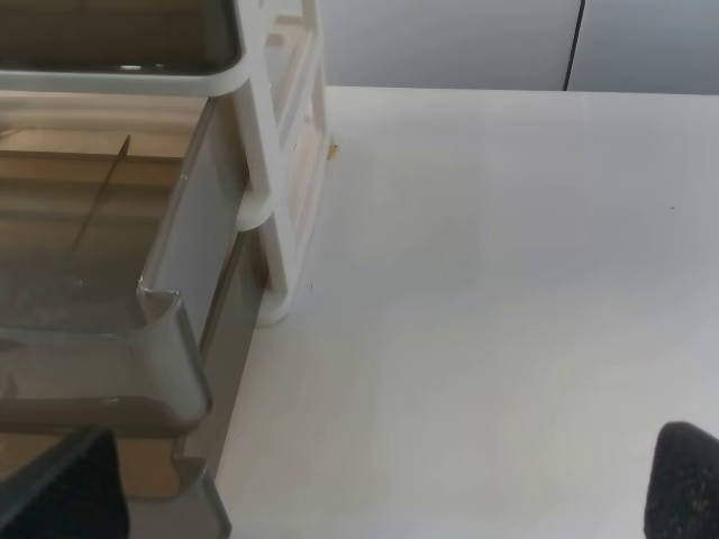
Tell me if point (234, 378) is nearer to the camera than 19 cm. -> No.
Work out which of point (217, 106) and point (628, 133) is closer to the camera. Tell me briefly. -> Going with point (217, 106).
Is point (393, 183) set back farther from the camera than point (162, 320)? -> Yes.
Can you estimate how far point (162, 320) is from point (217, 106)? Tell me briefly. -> ~11.9 cm
